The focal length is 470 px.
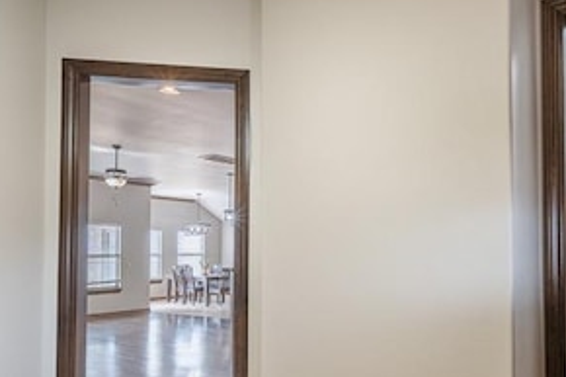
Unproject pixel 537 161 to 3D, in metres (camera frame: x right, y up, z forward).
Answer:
(1.01, 0.11, 1.67)

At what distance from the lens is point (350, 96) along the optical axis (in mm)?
2136

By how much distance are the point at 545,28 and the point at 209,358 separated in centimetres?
550

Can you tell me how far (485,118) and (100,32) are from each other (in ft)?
7.38

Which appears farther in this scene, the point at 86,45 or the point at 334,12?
the point at 86,45

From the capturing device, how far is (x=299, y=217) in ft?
7.61

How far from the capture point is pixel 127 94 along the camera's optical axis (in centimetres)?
532

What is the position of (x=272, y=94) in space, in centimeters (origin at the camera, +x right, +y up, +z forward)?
(-1, 47, 255)

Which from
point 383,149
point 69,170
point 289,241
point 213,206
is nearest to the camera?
point 383,149

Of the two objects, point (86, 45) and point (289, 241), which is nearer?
point (289, 241)

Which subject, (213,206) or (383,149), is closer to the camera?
(383,149)

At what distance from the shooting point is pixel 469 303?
1.56m

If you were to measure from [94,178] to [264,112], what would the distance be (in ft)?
27.4

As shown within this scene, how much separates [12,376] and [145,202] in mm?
9393

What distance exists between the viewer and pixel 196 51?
2.94 m

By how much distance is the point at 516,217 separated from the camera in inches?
58.8

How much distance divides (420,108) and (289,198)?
0.83 metres

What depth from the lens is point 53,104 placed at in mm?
2936

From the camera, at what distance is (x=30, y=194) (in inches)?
109

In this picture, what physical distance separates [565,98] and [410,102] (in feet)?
2.06

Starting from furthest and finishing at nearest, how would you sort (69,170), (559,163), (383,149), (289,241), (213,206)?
(213,206) > (69,170) > (289,241) > (383,149) > (559,163)

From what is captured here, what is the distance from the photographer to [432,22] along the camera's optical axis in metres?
1.83

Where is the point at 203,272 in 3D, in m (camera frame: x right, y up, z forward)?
(-1.90, -2.34, 13.27)
